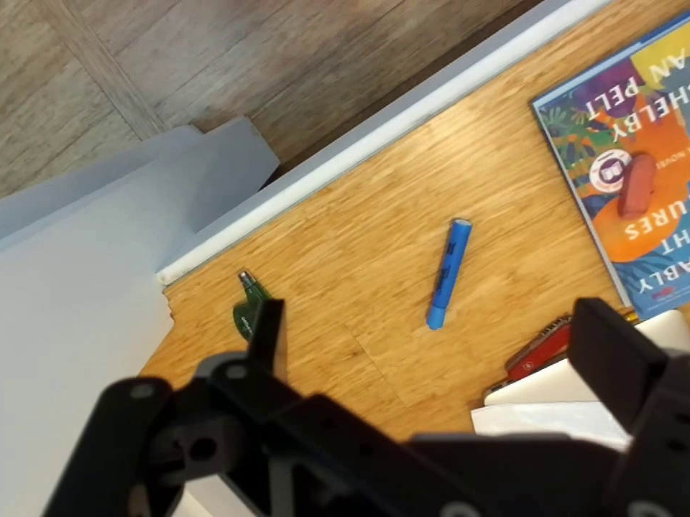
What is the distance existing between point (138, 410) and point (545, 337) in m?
0.52

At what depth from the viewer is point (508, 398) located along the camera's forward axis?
0.58 m

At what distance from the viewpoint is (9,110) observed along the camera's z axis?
4.202ft

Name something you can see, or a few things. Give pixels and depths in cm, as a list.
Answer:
- table (340, 273): 54.9 cm
- blue marker (450, 273): 52.8 cm

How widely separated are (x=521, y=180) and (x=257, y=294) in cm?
28.6

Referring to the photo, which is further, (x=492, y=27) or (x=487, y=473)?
(x=492, y=27)

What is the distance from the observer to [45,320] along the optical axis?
0.42 meters

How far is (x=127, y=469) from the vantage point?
0.09m

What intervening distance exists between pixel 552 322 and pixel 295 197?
29.7 cm

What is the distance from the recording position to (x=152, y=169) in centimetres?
70.1

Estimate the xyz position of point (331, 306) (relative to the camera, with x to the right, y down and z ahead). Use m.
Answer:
(-0.014, 0.051, 0.564)

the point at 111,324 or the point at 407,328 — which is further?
the point at 407,328

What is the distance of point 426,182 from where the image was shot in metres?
0.51

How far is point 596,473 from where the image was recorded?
0.09m

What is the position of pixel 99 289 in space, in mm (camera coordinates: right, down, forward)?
(-231, 30, 490)

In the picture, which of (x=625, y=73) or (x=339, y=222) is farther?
(x=339, y=222)

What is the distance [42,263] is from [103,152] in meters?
0.98

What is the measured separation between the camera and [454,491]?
0.07 metres
